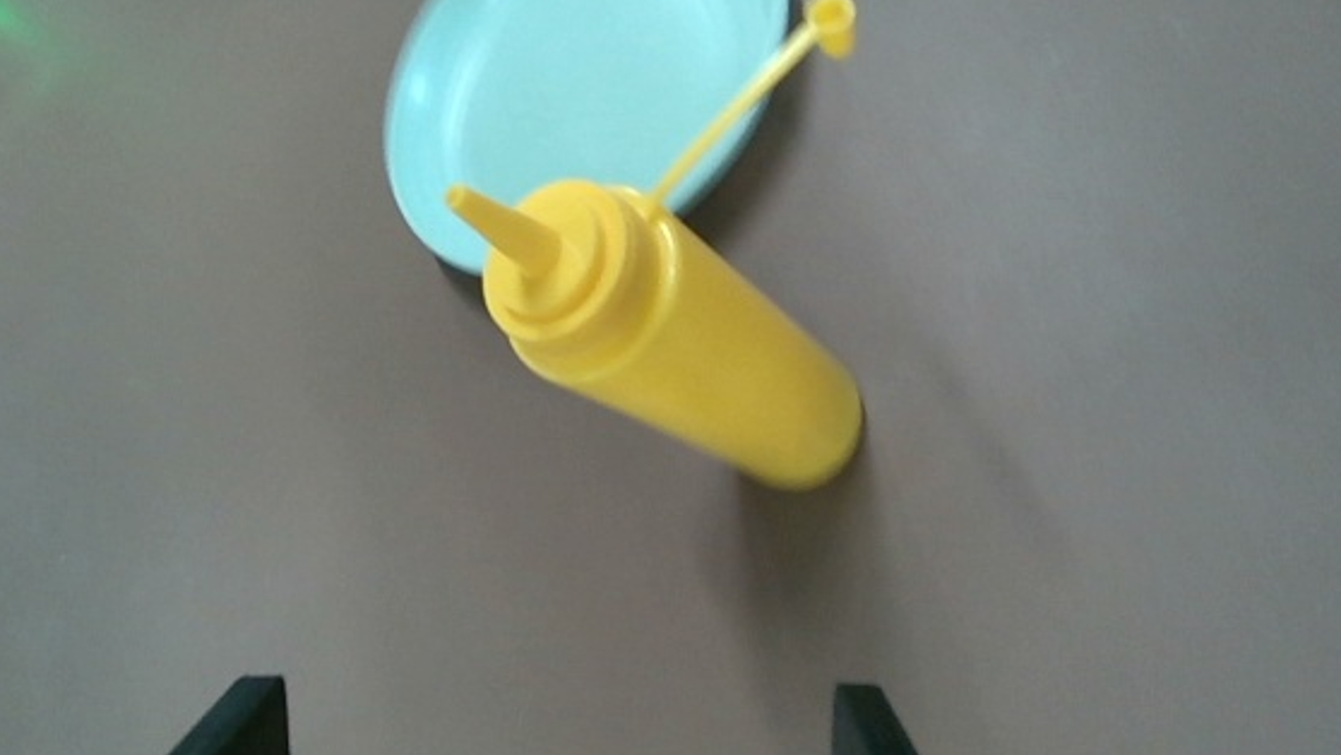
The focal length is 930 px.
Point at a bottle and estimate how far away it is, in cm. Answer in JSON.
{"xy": [606, 294], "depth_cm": 19.0}
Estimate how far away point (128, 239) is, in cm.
57.4
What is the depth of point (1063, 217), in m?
0.296
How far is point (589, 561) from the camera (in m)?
0.346
